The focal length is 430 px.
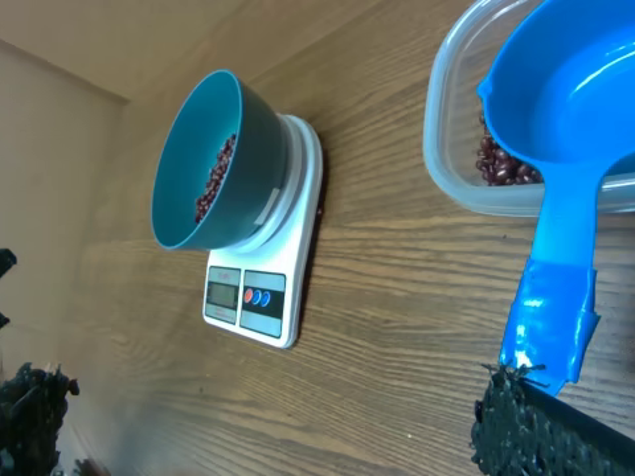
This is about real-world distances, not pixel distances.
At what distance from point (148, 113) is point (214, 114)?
0.56m

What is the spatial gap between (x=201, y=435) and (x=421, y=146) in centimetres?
35.2

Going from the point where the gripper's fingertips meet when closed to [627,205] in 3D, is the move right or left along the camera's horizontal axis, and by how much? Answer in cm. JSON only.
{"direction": "right", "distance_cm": 11.7}

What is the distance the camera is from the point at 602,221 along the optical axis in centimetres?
22.6

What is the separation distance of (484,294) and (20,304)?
1070mm

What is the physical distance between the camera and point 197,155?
453 millimetres

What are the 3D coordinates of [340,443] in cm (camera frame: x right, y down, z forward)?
(1.6, 14.6, 30.6)

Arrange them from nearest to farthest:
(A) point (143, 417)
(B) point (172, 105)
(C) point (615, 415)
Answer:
(C) point (615, 415)
(A) point (143, 417)
(B) point (172, 105)

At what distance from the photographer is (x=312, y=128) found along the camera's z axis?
0.40 meters

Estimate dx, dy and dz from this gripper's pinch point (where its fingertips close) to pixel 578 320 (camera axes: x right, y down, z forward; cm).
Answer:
(9.4, -0.7, 5.4)

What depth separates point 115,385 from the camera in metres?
0.64

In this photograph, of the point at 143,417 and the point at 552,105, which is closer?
the point at 552,105

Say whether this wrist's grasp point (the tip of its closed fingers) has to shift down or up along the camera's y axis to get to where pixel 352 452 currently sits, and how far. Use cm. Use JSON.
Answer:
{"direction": "down", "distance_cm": 11.3}

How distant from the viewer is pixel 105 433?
625 millimetres

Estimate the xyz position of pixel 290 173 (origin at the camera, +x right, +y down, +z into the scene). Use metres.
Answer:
(-0.024, -0.055, 0.368)

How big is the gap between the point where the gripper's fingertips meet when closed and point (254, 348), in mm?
324

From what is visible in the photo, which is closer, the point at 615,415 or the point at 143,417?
the point at 615,415

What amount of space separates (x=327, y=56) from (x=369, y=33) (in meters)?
0.06

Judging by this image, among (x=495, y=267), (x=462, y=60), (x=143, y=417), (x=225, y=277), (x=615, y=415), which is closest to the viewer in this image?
(x=615, y=415)

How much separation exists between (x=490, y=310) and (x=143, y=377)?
488 mm

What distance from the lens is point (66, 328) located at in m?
0.95

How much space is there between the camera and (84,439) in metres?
0.69

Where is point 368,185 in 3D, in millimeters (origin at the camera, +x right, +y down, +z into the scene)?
(40, -42, 353)

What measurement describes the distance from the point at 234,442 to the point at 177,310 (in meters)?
0.21

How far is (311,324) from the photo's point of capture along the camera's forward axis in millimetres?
359

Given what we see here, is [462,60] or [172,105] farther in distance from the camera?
[172,105]

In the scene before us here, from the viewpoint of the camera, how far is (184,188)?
44.9 cm
